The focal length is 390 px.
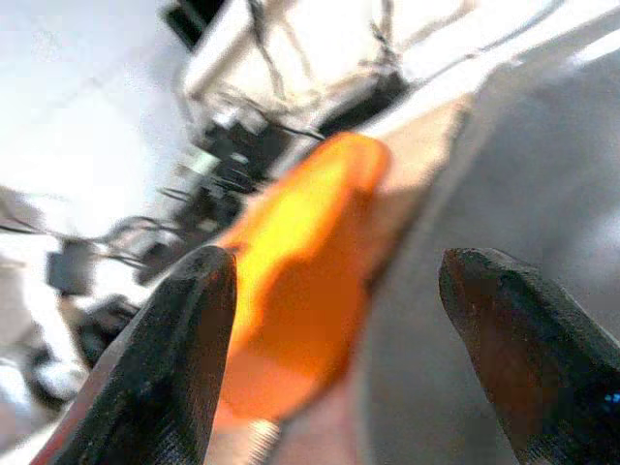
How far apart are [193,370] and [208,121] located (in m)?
0.722

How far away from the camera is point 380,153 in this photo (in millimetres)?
374

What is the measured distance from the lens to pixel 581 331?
0.062 m

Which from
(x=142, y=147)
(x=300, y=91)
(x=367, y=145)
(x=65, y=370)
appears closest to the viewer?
(x=65, y=370)

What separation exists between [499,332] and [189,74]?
2.752ft

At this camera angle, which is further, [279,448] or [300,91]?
[300,91]

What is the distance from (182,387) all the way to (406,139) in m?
0.337

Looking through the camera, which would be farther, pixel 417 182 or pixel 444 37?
pixel 444 37

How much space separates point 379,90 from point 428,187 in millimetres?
257

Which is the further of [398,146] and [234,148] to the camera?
[234,148]

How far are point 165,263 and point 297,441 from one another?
1.747ft

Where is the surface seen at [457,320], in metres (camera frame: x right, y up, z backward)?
(0.038, -0.024, -0.097)

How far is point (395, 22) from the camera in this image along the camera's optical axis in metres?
0.464

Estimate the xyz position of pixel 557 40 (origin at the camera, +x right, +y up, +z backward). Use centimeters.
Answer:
(21.0, 15.6, -32.2)

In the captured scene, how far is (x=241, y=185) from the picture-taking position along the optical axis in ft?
2.180

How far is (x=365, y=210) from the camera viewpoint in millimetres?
311

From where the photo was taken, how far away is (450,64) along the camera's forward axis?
44.9cm

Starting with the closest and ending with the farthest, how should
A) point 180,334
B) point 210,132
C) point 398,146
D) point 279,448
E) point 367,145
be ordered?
1. point 180,334
2. point 279,448
3. point 398,146
4. point 367,145
5. point 210,132

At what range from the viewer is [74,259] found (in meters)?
0.274

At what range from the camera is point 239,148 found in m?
0.686

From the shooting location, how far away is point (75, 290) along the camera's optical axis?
26.8cm

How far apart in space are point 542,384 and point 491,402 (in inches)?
0.84

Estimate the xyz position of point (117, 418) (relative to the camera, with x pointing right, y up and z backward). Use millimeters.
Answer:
(-26, -27, -53)
